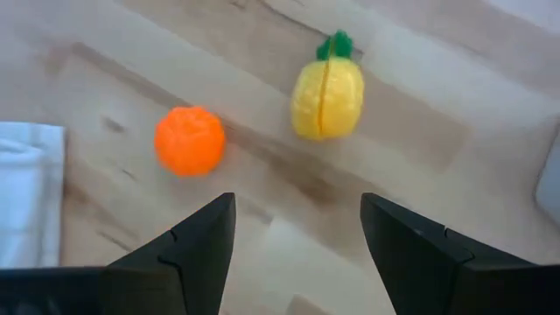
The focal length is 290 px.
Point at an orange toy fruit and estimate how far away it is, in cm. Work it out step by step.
Location: (189, 139)
Opposite edges: (154, 141), (224, 141)
Size in the image = 224 - 154 = 70 px
Physical size ≈ 4.9 cm
Distance from the camera = focal length · physical size / size in the image = 290 · 4.9 / 70 = 20.3 cm
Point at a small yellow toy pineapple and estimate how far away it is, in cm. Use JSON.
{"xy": [327, 97], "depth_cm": 17.5}
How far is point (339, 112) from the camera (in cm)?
17.7
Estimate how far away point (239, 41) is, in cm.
22.7
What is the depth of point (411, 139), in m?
0.213
